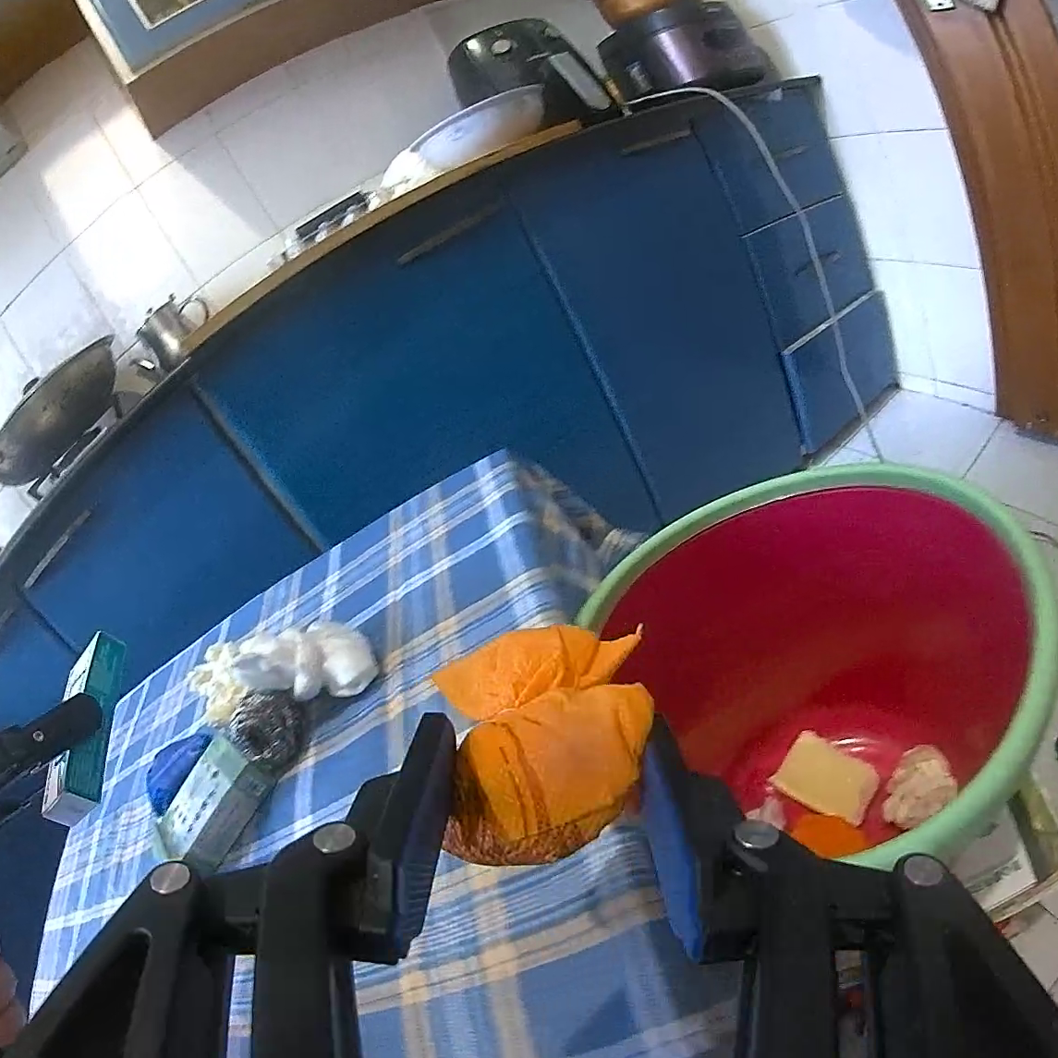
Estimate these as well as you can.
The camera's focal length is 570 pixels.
If the picture stays fixed, which way must the frame move to put the steel scourer in the centre, right or left? -> left
To move the steel scourer closer to the middle of the picture, which way would it have to go, left or right? -> right
